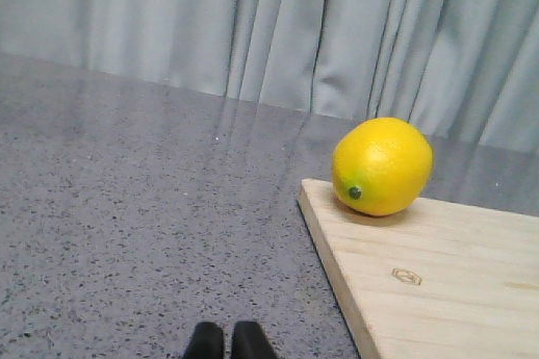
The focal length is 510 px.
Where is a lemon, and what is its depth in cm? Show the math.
Pixel: (382, 160)
Opposite edges: (358, 210), (403, 120)
Size in pixels = √((403 - 358)² + (210 - 120)²) = 101 px
Physical size ≈ 7.2 cm
Depth = focal length · physical size / size in pixels = 510 · 7.2 / 101 = 36.4 cm
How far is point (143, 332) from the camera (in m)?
0.237
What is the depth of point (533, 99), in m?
0.734
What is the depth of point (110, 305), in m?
0.250
